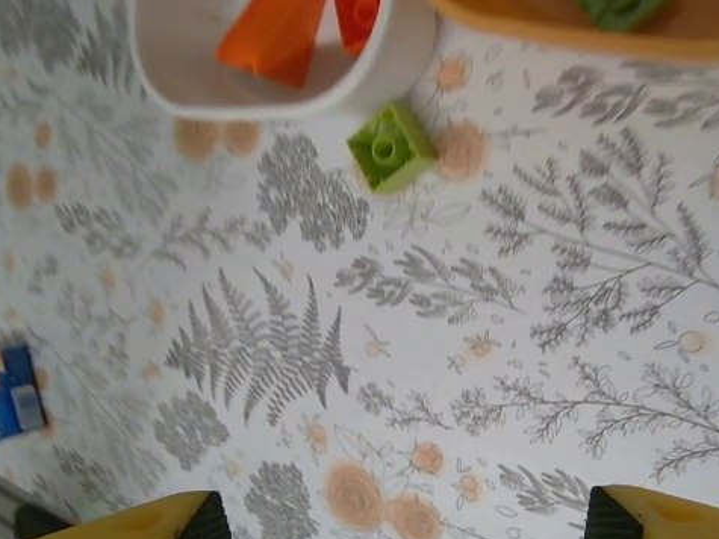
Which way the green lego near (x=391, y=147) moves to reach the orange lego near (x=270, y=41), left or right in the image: left.
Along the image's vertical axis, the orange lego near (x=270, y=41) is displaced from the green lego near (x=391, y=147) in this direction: up.
